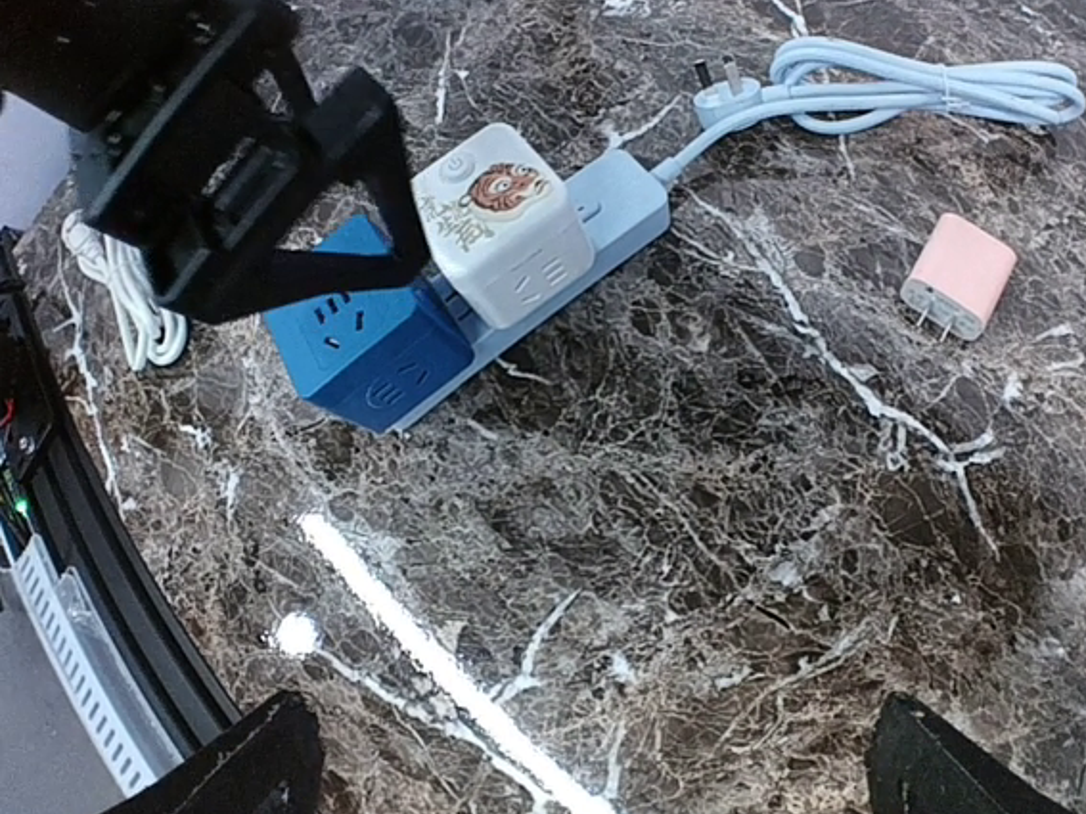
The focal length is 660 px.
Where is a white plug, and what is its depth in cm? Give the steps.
Position in the image: (500, 219)
Edges: (439, 269), (562, 180)
Size in pixels = √((562 − 439)² + (269 − 180)²) = 152 px
True size ≈ 5.6 cm
Distance from the camera = focal length × true size ÷ size in pixels = 660 × 5.6 ÷ 152 = 24.3 cm
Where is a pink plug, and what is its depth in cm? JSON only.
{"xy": [954, 282], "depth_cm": 25.5}
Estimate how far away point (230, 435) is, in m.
0.336
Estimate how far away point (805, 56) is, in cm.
29.0
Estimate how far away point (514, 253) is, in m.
0.238
